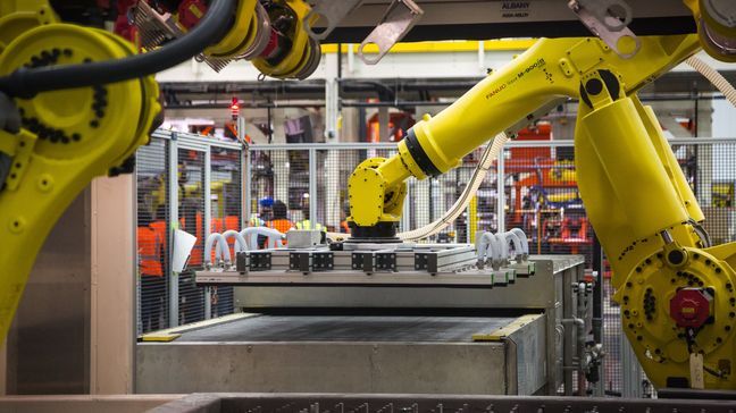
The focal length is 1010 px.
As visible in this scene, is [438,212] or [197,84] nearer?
[438,212]

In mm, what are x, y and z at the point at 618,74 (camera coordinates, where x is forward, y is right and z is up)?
(4570, 1137, 601)

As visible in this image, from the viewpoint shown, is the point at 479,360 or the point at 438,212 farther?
the point at 438,212

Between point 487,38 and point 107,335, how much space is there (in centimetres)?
187

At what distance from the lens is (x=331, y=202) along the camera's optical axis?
7.79 m

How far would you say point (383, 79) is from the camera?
13148 mm

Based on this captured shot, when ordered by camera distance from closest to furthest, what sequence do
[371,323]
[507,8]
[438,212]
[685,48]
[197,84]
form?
[507,8] < [685,48] < [371,323] < [438,212] < [197,84]

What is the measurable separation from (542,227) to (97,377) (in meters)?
5.19

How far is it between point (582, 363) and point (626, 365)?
34.4 inches

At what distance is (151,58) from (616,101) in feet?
10.2

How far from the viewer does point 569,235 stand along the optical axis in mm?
8406

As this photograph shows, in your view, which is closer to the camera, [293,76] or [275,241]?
[293,76]

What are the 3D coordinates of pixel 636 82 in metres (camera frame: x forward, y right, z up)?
(4.59, 1.22, 0.57)

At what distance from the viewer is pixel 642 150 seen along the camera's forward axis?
441cm

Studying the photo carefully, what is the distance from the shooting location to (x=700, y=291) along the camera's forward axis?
430cm

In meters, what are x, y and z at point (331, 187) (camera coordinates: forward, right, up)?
(7.73, -0.28, 0.14)

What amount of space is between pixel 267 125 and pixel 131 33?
11.9m

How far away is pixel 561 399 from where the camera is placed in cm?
282

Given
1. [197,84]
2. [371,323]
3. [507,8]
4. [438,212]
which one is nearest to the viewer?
[507,8]

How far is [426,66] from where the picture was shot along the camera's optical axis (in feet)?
39.5

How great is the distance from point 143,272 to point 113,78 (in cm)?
412

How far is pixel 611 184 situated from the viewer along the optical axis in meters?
4.66

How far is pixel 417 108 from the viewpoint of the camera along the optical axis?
42.8 feet
